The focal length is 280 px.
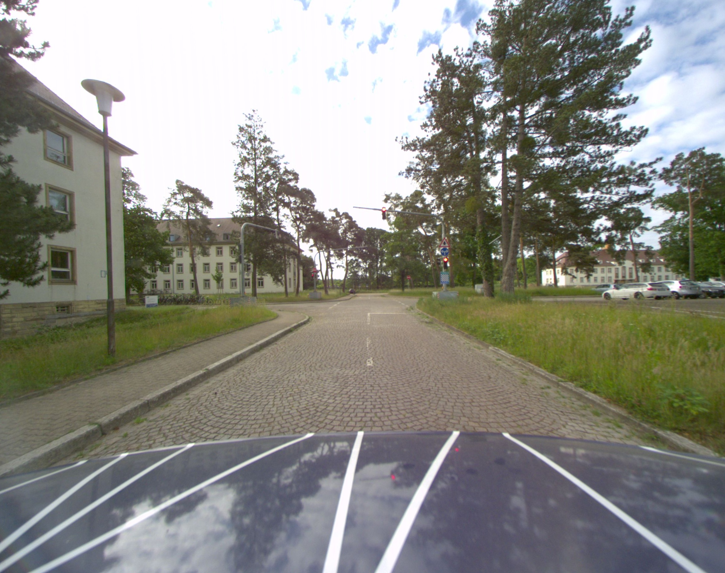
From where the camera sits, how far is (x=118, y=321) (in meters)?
18.3

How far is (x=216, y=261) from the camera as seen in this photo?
201ft

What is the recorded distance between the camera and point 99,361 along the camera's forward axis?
216 inches

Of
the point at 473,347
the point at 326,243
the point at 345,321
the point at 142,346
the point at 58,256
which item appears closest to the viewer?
the point at 142,346

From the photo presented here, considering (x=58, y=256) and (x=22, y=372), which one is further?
(x=58, y=256)

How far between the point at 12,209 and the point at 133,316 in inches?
622

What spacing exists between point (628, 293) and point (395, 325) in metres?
23.7

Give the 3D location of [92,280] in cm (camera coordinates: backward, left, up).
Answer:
(-1838, 1754, 35)

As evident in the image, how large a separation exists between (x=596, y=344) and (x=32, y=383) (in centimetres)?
904

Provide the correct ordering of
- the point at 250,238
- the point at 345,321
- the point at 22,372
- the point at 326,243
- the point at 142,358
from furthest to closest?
1. the point at 326,243
2. the point at 250,238
3. the point at 345,321
4. the point at 142,358
5. the point at 22,372

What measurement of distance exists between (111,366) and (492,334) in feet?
28.3

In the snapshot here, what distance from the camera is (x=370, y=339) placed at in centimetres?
894

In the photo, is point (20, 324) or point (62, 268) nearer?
point (20, 324)

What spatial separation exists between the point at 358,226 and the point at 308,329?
52.1 m

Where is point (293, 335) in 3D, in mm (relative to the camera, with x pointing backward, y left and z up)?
(-10712, 2589, -1870)

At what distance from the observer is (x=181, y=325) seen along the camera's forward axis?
11.2m

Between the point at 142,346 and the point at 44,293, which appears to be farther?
the point at 44,293

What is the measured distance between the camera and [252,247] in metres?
33.4

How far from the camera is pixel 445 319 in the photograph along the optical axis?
12128 millimetres

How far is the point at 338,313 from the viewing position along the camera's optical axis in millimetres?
18251

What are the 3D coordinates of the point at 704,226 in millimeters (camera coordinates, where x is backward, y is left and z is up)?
(-58546, -70581, 12305)

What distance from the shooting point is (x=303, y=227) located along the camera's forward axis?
39.3 metres

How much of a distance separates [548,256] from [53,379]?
91.1m
